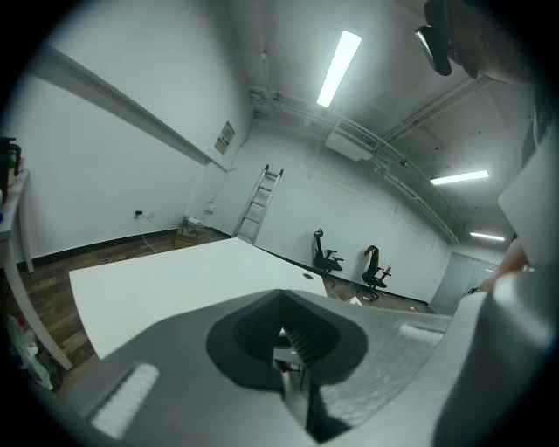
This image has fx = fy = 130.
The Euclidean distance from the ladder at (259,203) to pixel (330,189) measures 1.67 meters.
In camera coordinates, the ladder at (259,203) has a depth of 2.81 meters.
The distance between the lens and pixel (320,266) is 2.79 meters.
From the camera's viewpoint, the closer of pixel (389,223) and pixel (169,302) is pixel (169,302).
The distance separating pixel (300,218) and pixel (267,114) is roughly 2.76 meters.
